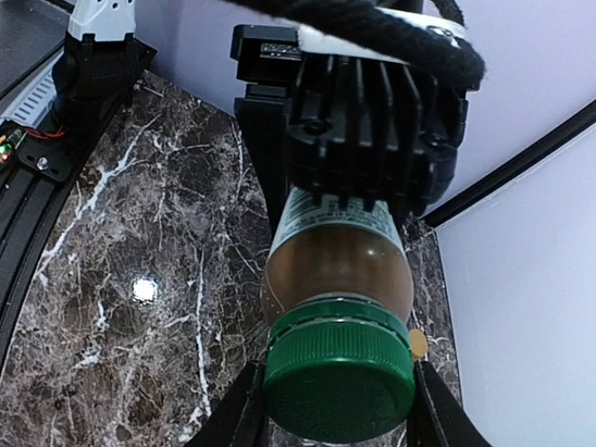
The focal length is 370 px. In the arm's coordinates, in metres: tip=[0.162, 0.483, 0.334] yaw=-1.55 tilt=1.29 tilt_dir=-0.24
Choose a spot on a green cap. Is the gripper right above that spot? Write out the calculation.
Green cap: at (339, 385)
Where the gripper would land: (339, 379)
Gap right in the image: about -0.011 m
Gap up in the image: about -0.005 m
Image right, in the arm's axes = (cos(yaw), sin(yaw)) = (cos(-1.55), sin(-1.55)) = (0.021, -1.000)
Image up, in the arm's axes = (-sin(yaw), cos(yaw)) = (1.000, 0.021)
Move = gap right * image right + gap up * image up = -0.011 * (0.021, -1.000) + (-0.005) * (1.000, 0.021) = (-0.005, 0.011) m
New position = tip + move = (0.162, 0.483) + (-0.005, 0.011) = (0.157, 0.494) m
Length of the move = sqrt((-0.005)^2 + 0.011^2) = 0.012 m
Lined up (within 0.02 m)? 0.012 < 0.02, so yes
